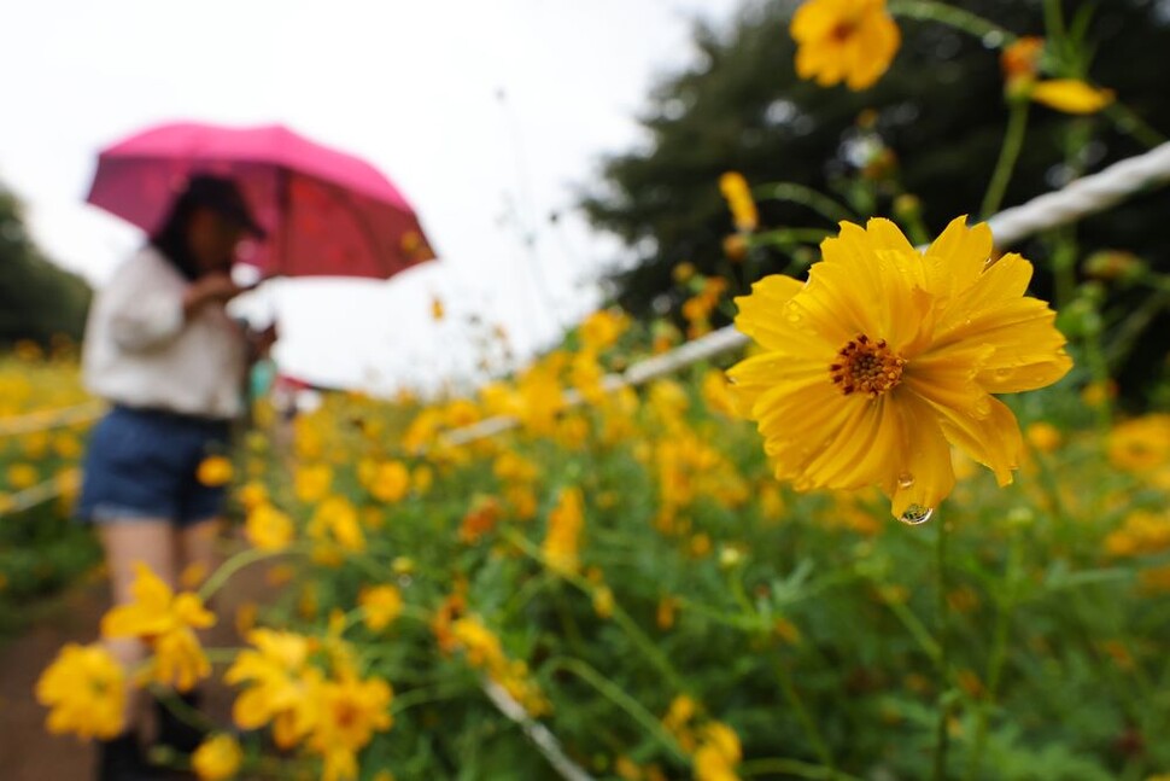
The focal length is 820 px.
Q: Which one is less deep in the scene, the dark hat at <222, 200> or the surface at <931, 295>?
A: It's the surface at <931, 295>.
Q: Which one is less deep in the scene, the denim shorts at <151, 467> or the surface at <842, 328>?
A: It's the surface at <842, 328>.
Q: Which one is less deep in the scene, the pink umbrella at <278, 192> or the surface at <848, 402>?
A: It's the surface at <848, 402>.
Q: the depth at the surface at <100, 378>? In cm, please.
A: The depth is 202.4 centimeters.
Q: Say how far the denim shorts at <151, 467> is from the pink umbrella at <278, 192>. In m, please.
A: 0.824 meters or so.
